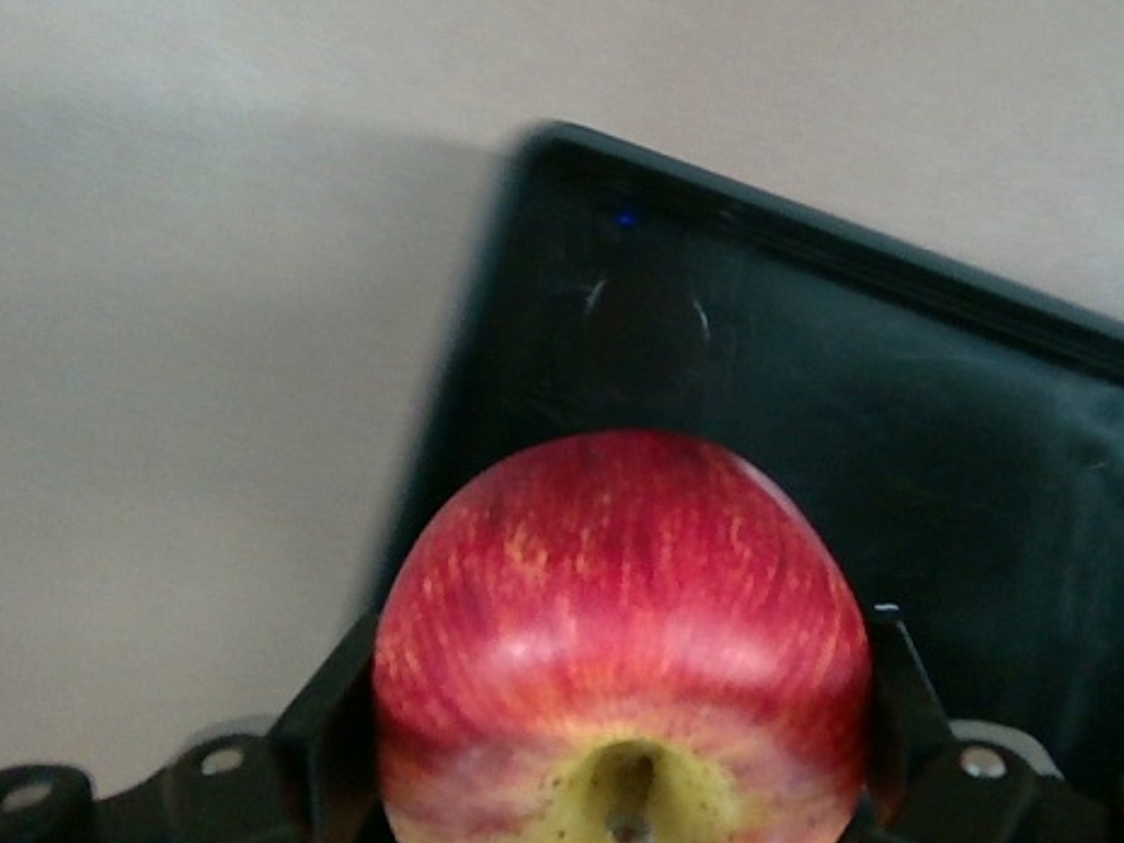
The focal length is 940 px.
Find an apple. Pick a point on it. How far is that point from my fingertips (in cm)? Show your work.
Where the fingertips would meet: at (629, 685), depth ≈ 16.4 cm
Apple: at (623, 647), depth ≈ 12.1 cm
Ahead = object depth - fingertip depth = 12.1 - 16.4 = -4.3 cm
Right of the fingertips ≈ 0.2 cm
Down from the fingertips ≈ -2.1 cm
Total distance = sqrt(ahead^2 + right^2 + down^2) = sqrt((-4.3)^2 + 0.2^2 + (-2.1)^2) = 4.8 cm
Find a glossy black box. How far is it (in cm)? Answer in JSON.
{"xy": [1071, 512], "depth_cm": 32.8}
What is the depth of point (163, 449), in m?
0.315
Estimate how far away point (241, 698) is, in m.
0.330
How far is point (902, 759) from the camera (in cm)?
12.0
